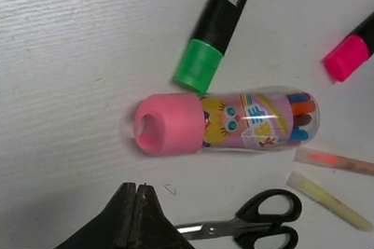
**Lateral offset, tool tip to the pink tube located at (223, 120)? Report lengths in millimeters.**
53 millimeters to the right, roughly.

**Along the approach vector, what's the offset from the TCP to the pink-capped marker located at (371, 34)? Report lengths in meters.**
Close to 0.192 meters.

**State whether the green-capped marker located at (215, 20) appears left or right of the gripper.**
It's right for the green-capped marker located at (215, 20).

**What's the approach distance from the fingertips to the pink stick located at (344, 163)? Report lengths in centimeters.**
Something like 12.2 centimeters.

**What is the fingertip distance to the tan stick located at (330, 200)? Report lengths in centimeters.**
The fingertips are 25.4 centimeters from the tan stick located at (330, 200).

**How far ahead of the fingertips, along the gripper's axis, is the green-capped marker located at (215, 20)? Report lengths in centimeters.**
Around 15.3 centimeters forward.

